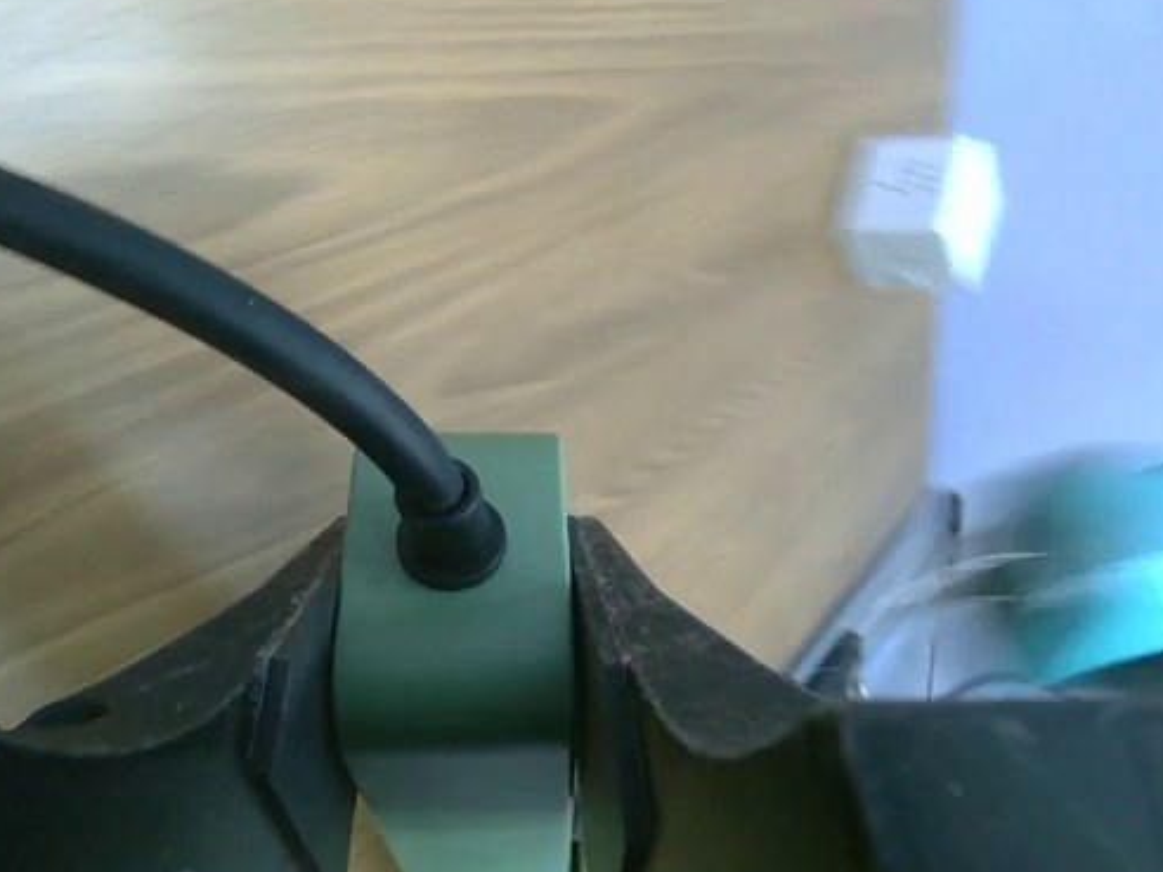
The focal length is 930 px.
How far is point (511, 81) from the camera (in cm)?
26.6
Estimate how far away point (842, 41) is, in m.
0.45
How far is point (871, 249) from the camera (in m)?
0.49
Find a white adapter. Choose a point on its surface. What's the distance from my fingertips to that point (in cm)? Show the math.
Where the fingertips would meet: at (468, 532), depth ≈ 14.9 cm
White adapter: at (920, 206), depth ≈ 46.9 cm
Forward = object depth − fingertip depth = 46.9 − 14.9 = 32.0 cm
Right of the fingertips ≈ 21.8 cm
Down from the fingertips ≈ -13.1 cm
Total distance = √(forward² + right² + down²) = √(32.0² + 21.8² + (-13.1)²) = 40.9 cm
